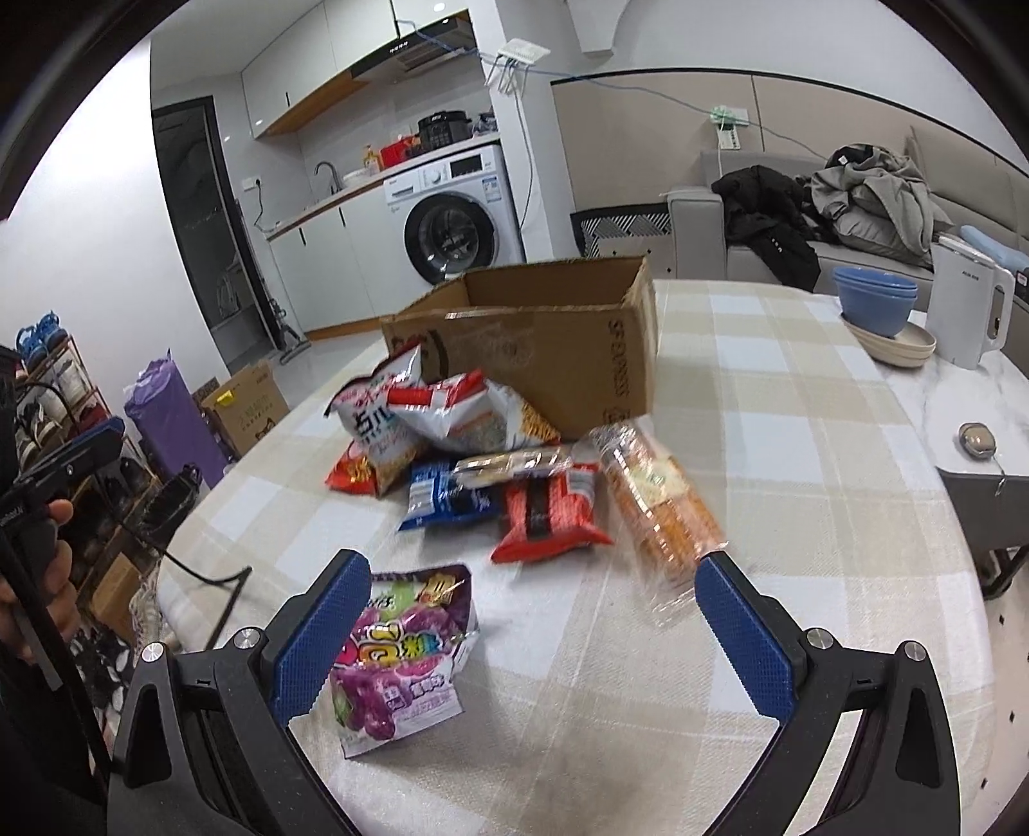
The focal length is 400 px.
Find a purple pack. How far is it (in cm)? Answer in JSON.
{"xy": [399, 649], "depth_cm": 15.2}
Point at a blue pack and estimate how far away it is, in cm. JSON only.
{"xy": [444, 498], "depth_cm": 23.1}
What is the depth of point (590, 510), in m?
0.20
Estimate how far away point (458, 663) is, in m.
0.15
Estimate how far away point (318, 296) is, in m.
2.29
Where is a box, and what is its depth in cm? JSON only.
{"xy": [553, 347], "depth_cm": 23.5}
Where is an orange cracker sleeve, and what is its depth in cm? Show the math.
Pixel: (662, 508)
Endpoints: (624, 522), (700, 495)
Apparent size = √((700 - 624)² + (522 - 495)²) = 81 px
True size ≈ 4.2 cm
Distance = focal length · true size / apparent size = 400 · 4.2 / 81 = 20.7 cm
